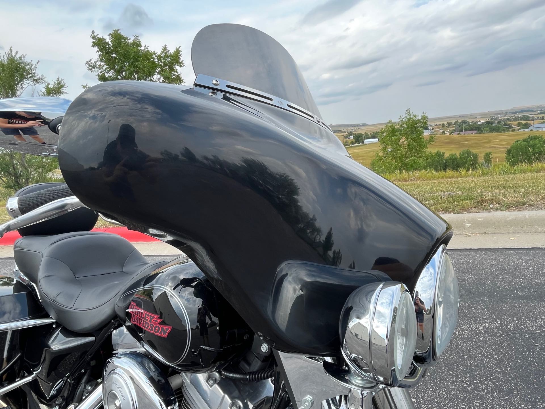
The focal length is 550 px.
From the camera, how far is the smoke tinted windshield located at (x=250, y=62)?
The depth is 109.0 centimetres.
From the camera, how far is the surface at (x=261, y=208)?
The depth is 82.4 centimetres.
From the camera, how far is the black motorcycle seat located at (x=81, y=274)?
The depth is 141.3 centimetres.
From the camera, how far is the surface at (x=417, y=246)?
The depth is 82.9 centimetres.
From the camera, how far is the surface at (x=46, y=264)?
The depth is 139.3 centimetres.
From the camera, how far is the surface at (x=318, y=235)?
The depth is 81.7 centimetres.
